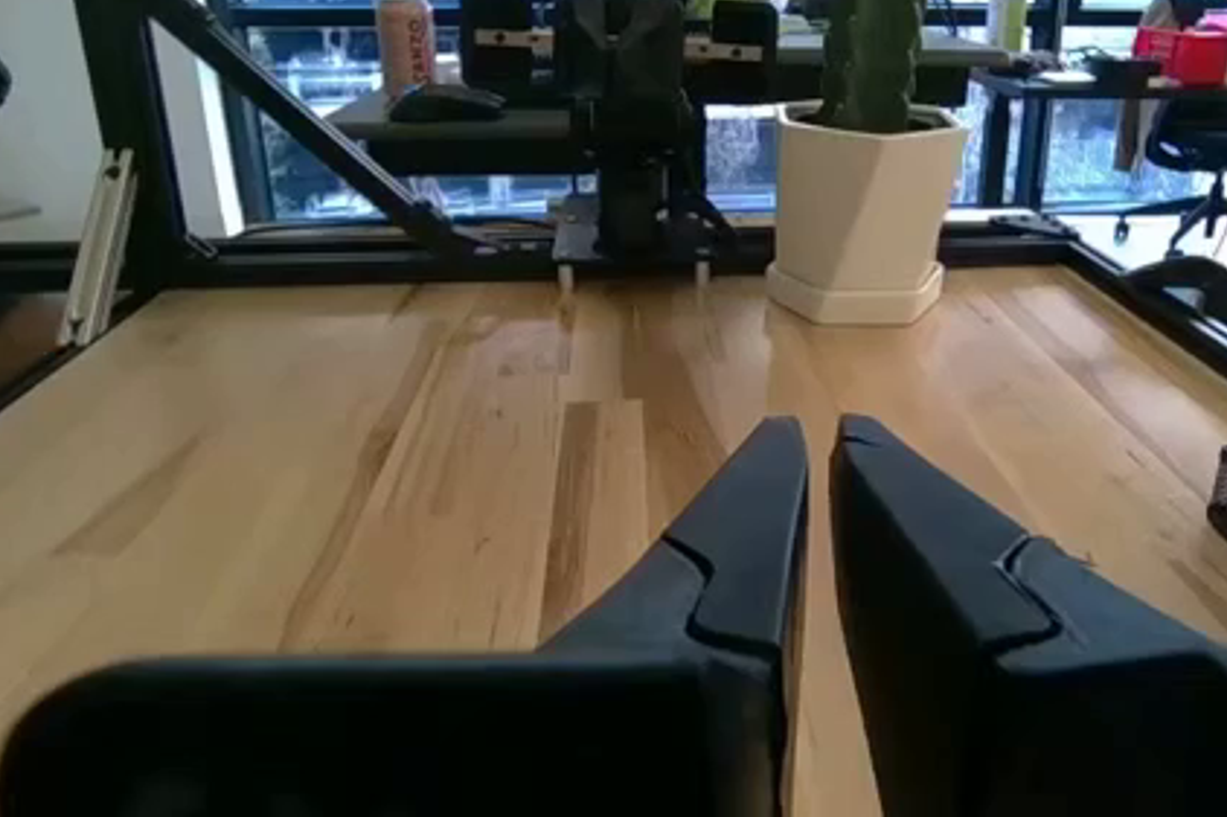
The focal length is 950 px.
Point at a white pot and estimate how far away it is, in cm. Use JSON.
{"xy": [865, 181], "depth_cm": 62.0}
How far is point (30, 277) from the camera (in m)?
0.709
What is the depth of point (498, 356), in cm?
60.8
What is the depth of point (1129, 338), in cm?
65.1
